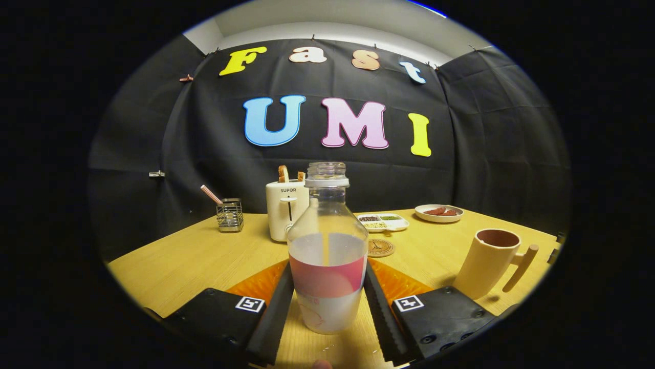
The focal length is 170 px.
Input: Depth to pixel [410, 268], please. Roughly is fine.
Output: About 26cm.
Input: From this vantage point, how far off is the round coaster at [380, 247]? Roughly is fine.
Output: Close to 35cm.
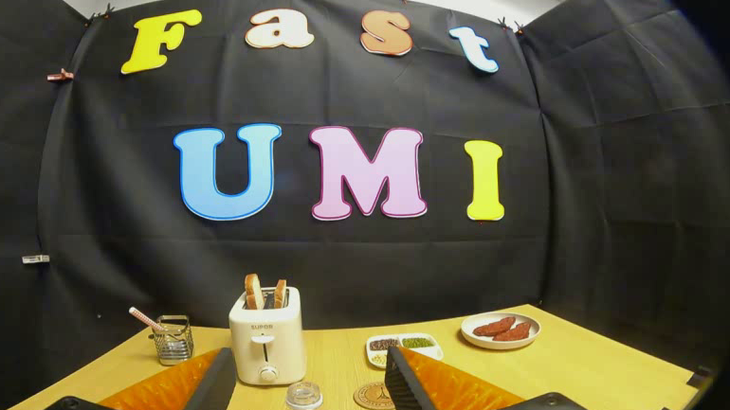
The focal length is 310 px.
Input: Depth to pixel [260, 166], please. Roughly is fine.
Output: About 81cm.
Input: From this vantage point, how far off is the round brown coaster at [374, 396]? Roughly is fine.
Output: Close to 42cm.
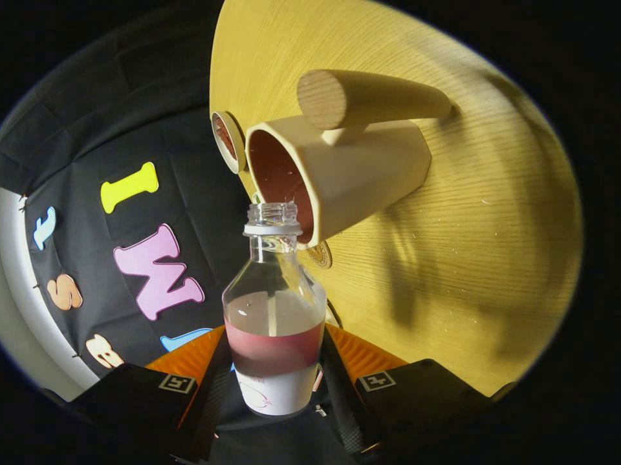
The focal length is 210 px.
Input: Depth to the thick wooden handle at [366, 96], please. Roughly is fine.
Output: About 6cm.
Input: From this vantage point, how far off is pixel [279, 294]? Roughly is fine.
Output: Close to 10cm.
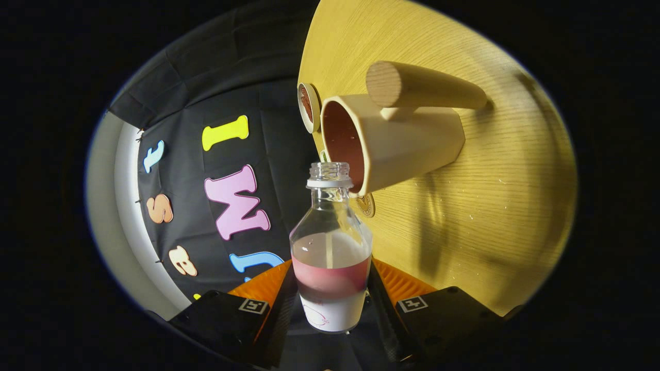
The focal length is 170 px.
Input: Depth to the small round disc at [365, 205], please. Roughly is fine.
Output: About 44cm.
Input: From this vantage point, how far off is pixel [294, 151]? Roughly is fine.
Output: Close to 80cm.
